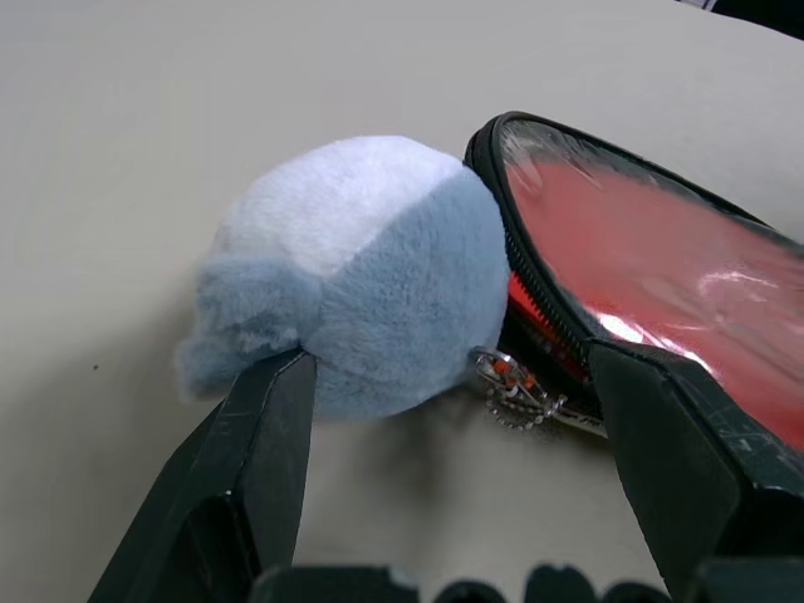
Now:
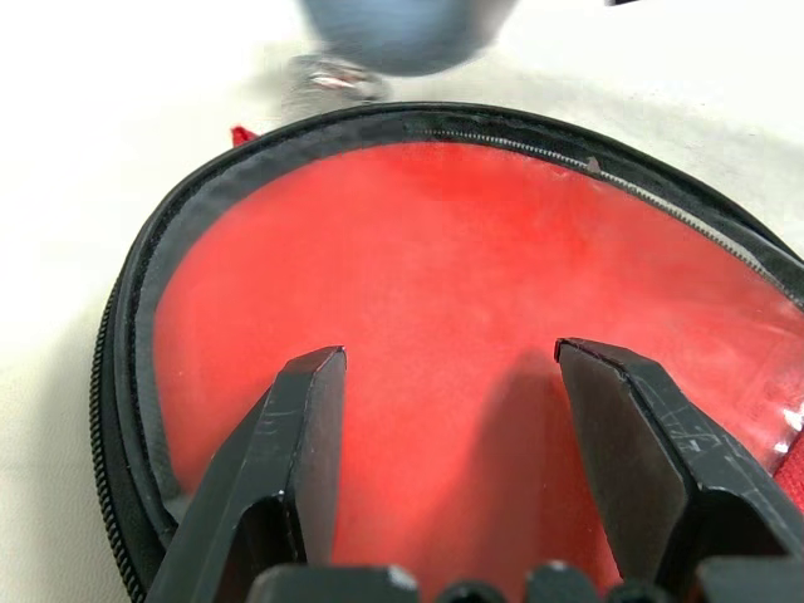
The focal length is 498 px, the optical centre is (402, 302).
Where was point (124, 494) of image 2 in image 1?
on the gripper
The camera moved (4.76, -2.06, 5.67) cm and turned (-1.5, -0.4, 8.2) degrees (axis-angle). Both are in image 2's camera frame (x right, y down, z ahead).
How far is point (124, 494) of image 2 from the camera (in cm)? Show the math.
Match in image 1: it moves with the camera, so can't triangulate
Depth ≈ 8.2 cm
